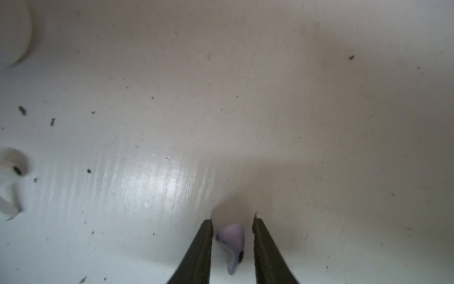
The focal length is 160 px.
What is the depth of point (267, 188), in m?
0.100
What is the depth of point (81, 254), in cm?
9.5
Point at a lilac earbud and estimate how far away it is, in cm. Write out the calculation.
Position in the image: (230, 236)
Edge pixels: (227, 226), (240, 262)
Apparent span = sqrt((240 - 227)^2 + (262 - 226)^2) = 38 px
Real span ≈ 2.3 cm
Distance from the camera = focal length * real span / apparent span = 160 * 2.3 / 38 = 9.7 cm
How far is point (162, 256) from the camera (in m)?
0.100
